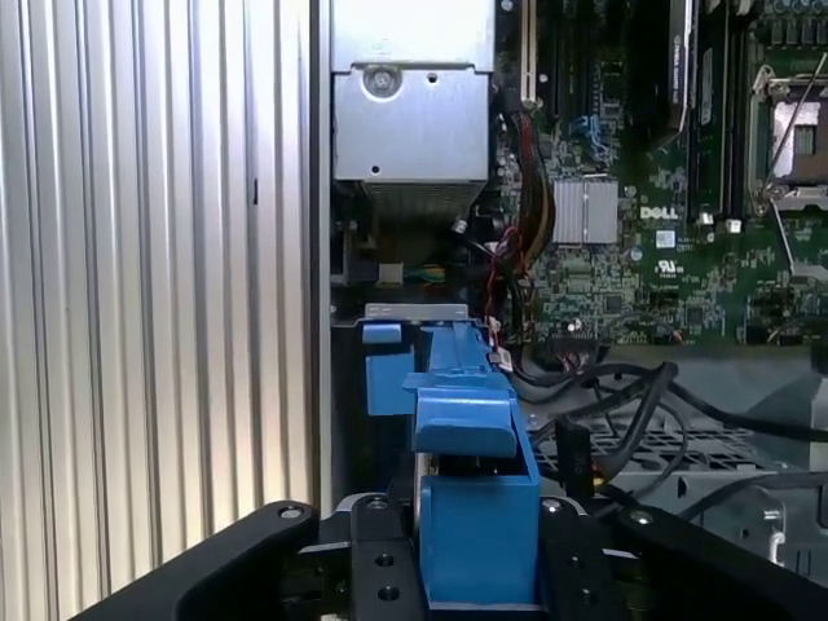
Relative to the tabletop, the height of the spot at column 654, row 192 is 3.0 cm.
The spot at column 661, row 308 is 2.8 cm above the tabletop.
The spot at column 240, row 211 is 0.0 cm above the tabletop.
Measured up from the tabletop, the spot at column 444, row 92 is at 16.8 cm.
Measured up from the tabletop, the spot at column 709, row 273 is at 2.8 cm.
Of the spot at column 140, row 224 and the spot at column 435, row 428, the spot at column 435, row 428 is higher.
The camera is 37.7 cm above the tabletop.
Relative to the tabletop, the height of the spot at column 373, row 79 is 16.7 cm.
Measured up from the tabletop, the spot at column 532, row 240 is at 8.7 cm.
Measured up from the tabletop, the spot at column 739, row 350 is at 1.7 cm.
